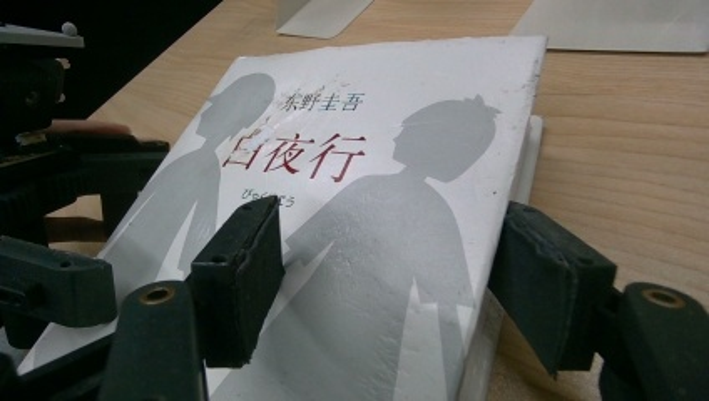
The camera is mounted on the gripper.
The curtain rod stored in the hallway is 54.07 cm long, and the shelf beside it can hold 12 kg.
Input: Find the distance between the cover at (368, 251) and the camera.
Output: 8.7 cm
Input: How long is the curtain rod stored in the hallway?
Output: The curtain rod is 54.07 cm long.
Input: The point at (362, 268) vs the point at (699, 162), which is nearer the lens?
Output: the point at (362, 268)
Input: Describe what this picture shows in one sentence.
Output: Dark gripper fingers are around a white book with grey silhouettes of two people on its front, above a light wooden surface.
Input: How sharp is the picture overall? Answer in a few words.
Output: Slightly soft and grainy
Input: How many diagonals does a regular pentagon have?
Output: A regular pentagon has five diagonals.
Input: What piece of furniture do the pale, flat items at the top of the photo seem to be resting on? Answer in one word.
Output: Table
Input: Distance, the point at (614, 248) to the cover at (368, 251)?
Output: 8.5 cm
